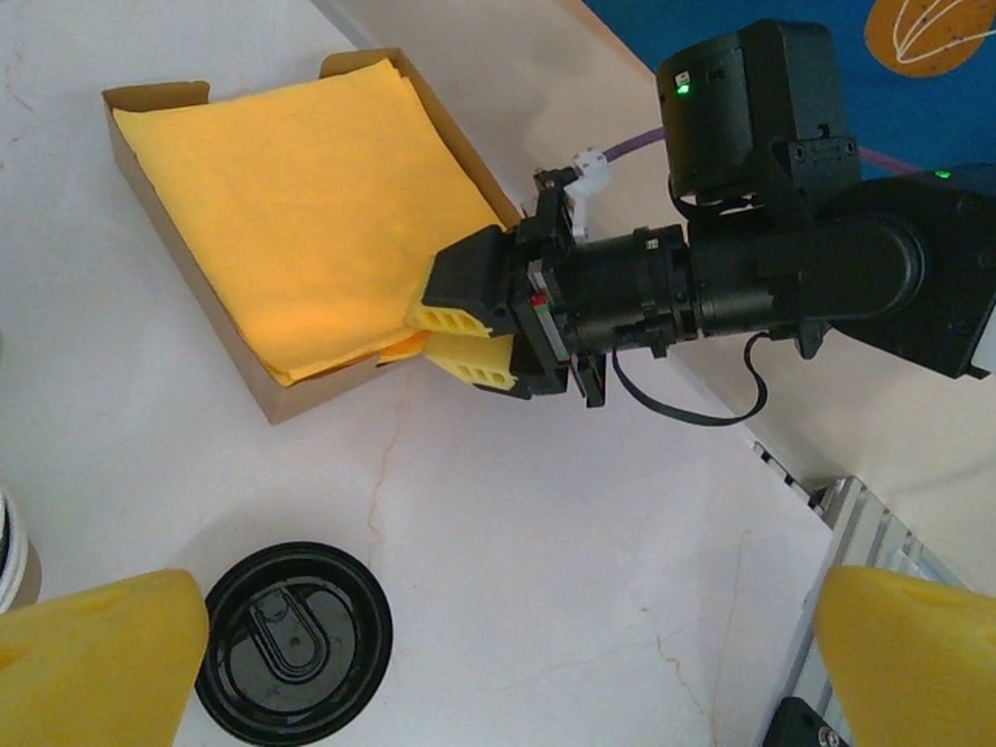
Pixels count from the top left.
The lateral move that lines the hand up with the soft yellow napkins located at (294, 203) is 13.3 cm to the left.
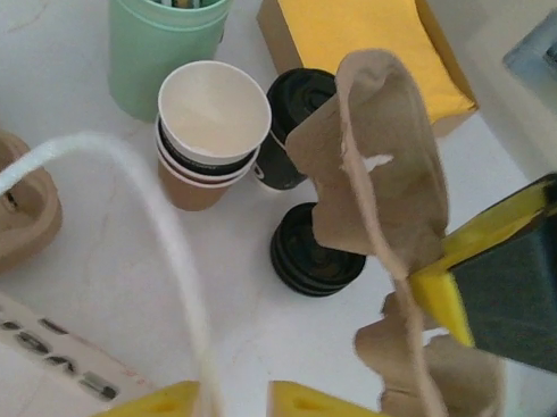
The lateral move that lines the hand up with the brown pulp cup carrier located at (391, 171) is 9.3 cm to the right.
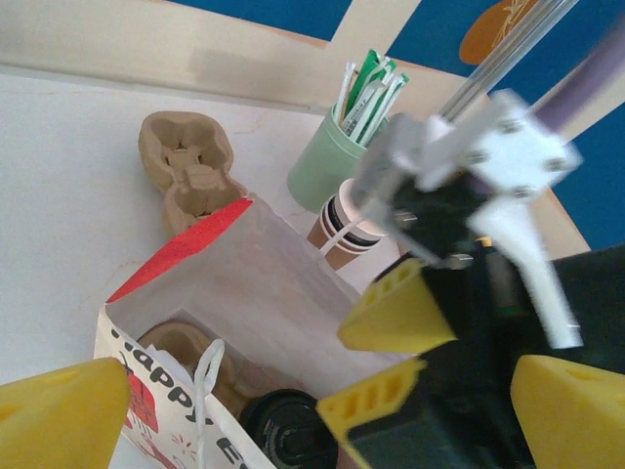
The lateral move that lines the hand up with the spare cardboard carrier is 15.0 cm to the left.
